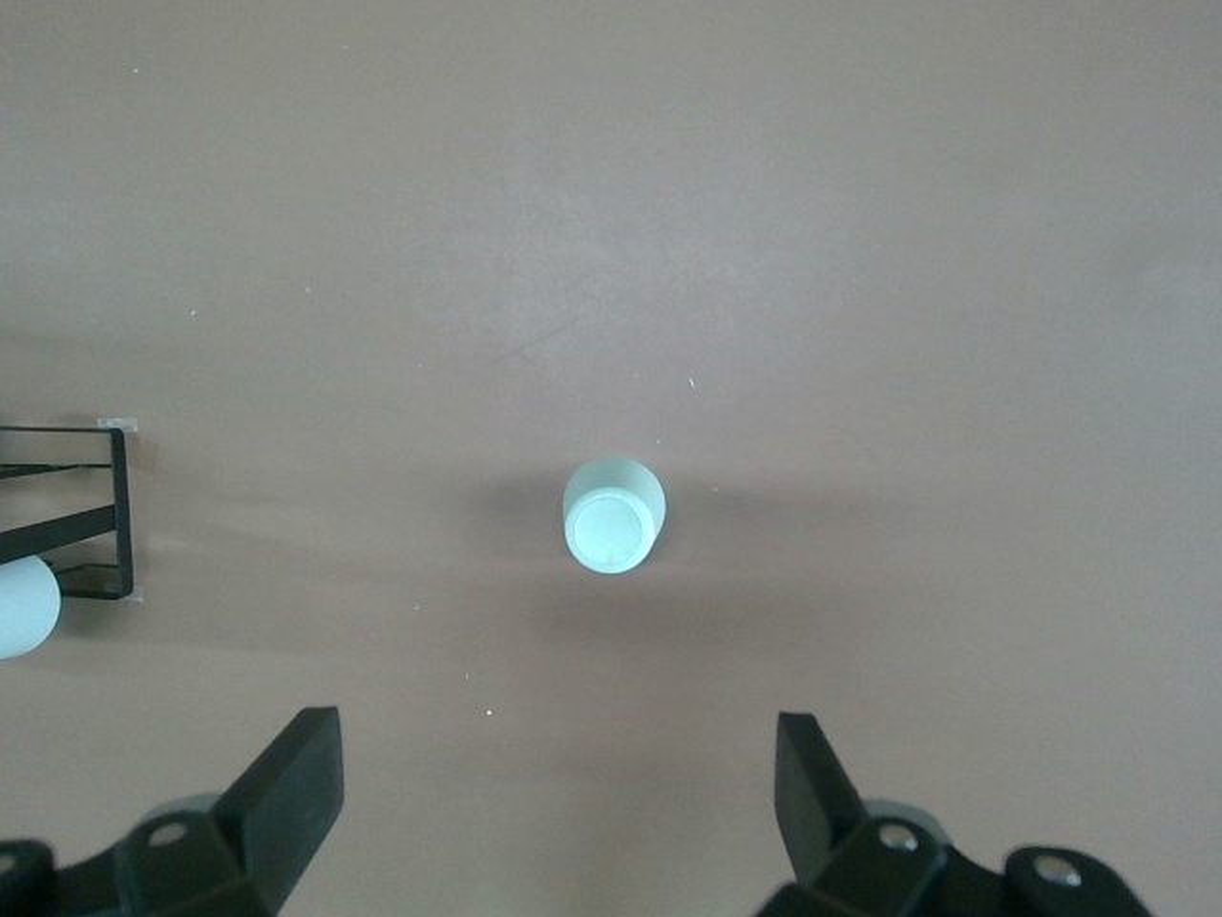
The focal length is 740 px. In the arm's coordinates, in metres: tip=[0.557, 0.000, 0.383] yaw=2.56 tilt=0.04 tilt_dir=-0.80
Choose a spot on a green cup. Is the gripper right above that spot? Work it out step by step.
Green cup: at (611, 518)
Where the gripper would land: (615, 504)
Error right in the picture ≈ -0.003 m
Error up in the picture ≈ -0.009 m
Picture right, in the arm's axes = (cos(yaw), sin(yaw)) = (cos(2.56), sin(2.56)) = (-0.836, 0.549)
Picture up, in the arm's axes = (-sin(yaw), cos(yaw)) = (-0.549, -0.836)
Move = error right * picture right + error up * picture up = -0.003 * (-0.836, 0.549) + (-0.009) * (-0.549, -0.836) = (0.007, 0.006) m
Target = tip + move = (0.557, 0.000) + (0.007, 0.006) = (0.564, 0.006) m
Distance to move = sqrt(0.007^2 + 0.006^2) = 0.009 m
Lined up (within 0.02 m)? 0.009 < 0.02, so yes
